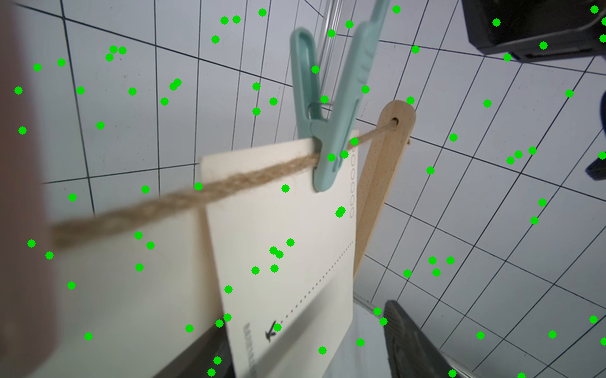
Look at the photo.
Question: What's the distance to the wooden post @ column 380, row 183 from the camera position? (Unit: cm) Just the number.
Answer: 19.4

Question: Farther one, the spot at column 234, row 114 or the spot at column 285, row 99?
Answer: spot at column 285, row 99

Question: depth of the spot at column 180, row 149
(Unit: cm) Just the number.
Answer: 34.4

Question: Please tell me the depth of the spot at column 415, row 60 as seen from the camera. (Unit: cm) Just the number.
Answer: 43.9

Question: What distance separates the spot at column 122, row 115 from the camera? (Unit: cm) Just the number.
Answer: 26.9

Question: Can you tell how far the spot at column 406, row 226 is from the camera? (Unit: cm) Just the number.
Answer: 51.8

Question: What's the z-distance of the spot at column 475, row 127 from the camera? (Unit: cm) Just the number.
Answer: 40.9

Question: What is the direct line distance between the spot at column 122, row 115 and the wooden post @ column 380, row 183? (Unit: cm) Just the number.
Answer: 32.4

